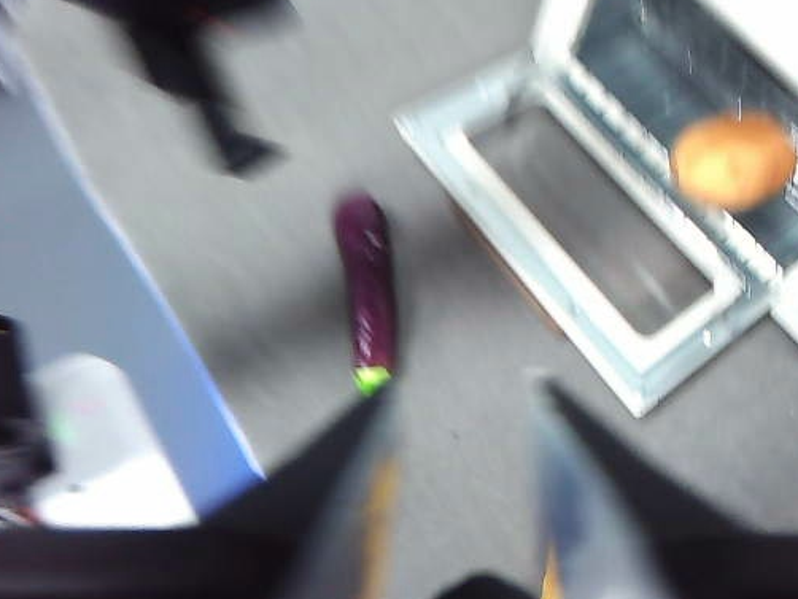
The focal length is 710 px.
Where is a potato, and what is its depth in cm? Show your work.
Position in the image: (730, 159)
Opposite edges: (674, 177), (793, 147)
Size in pixels = sqrt((793 - 674)^2 + (177 - 147)^2) = 123 px
True size: about 8.2 cm
Distance from the camera = focal length * true size / size in pixels = 710 * 8.2 / 123 = 47.3 cm
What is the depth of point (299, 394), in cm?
51.4
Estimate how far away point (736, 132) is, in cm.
50.3
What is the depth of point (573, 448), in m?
0.099
